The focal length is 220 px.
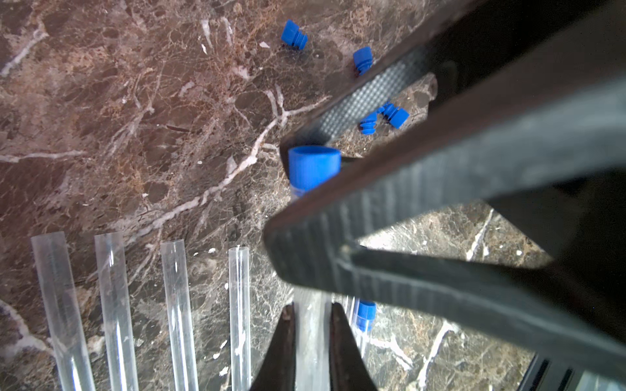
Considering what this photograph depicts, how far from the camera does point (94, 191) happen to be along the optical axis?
163mm

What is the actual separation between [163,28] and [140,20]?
0.02 meters

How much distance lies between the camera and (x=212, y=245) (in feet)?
0.57

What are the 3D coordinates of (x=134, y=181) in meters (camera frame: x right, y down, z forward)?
(-0.133, -0.006, 0.168)

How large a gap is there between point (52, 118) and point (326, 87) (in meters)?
0.21

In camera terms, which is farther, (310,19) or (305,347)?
(310,19)

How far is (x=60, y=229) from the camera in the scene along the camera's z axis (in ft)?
0.52

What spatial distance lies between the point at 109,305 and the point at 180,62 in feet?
0.59

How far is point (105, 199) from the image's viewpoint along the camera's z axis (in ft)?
0.54

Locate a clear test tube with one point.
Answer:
[311, 339]

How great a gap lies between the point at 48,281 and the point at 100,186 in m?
0.07

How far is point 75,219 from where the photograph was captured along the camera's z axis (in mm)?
160

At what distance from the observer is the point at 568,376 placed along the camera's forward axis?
0.733 ft

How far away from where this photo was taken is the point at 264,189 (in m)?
0.18

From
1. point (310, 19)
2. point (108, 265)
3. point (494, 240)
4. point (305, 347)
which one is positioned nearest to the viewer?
point (305, 347)

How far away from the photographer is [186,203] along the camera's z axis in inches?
6.83

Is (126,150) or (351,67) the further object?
(351,67)

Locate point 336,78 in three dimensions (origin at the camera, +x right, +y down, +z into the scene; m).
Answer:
(0.026, -0.096, 0.200)
